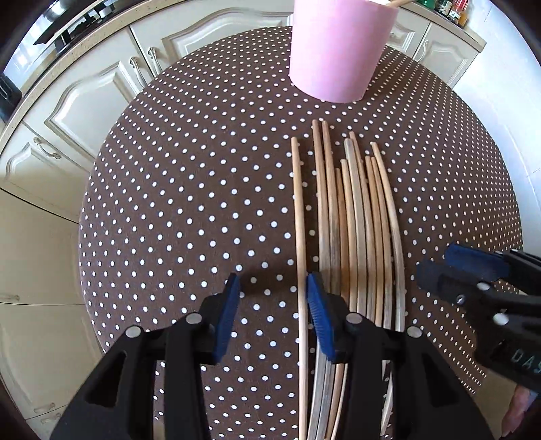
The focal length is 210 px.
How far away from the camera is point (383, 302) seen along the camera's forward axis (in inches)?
4.82

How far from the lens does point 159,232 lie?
135 millimetres

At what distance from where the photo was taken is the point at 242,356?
0.381 ft

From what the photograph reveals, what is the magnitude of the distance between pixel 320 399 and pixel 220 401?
71mm

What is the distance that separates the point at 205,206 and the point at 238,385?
127 millimetres

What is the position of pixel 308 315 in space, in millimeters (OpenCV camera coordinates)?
(23, 57, 123)

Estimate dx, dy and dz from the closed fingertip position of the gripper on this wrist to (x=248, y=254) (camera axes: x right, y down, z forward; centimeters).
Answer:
(-1.5, -1.7, 0.1)

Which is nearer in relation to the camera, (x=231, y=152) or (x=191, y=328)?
(x=191, y=328)

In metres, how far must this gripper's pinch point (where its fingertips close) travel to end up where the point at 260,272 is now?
0.009

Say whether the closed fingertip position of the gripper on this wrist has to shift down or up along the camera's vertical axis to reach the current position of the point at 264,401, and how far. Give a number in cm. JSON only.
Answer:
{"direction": "down", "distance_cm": 8.8}

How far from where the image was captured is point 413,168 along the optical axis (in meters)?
0.146

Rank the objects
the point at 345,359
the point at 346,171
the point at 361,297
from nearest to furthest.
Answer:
the point at 345,359
the point at 361,297
the point at 346,171

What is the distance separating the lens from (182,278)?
12.8cm

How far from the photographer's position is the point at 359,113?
0.160 meters

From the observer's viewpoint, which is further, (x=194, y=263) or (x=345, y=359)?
(x=194, y=263)

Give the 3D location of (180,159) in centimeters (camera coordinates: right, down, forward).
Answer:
(-7.3, -5.3, 14.8)

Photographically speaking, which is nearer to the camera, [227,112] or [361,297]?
[361,297]

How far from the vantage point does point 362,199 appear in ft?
0.454

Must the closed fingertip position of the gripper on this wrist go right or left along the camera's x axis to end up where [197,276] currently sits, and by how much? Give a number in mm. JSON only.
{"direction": "left", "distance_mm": 49}

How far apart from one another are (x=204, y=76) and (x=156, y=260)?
189 millimetres

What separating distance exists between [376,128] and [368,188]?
6.5 cm

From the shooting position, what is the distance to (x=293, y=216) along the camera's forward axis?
0.449 ft

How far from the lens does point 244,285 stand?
0.418 feet

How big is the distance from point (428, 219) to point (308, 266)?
11.0 centimetres

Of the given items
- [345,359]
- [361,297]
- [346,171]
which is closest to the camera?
[345,359]

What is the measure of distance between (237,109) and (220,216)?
0.319ft

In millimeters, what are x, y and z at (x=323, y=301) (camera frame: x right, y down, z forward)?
(24, 36, 93)
